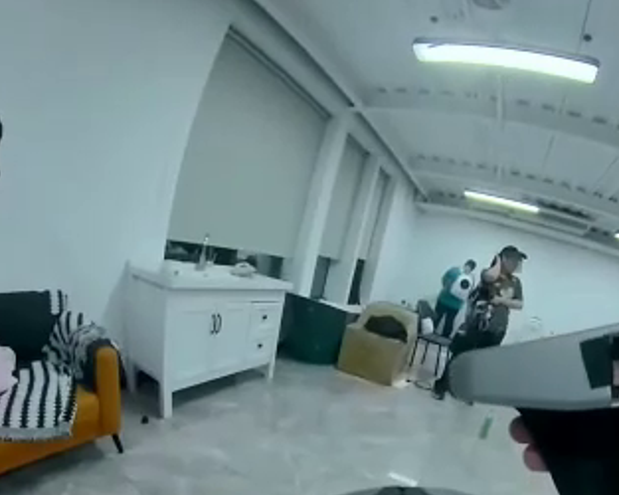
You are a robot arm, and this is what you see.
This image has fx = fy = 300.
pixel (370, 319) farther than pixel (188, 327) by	1.1 meters
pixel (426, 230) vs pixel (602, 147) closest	pixel (602, 147)
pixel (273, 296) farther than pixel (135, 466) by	1.1 meters
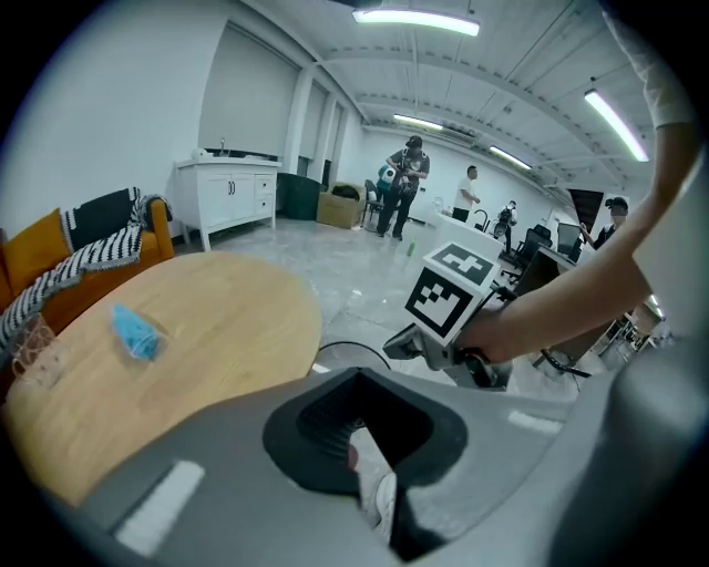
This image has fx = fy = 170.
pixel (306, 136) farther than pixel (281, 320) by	2.2 meters
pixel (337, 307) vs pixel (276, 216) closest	pixel (337, 307)
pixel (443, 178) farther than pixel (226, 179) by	3.1 meters
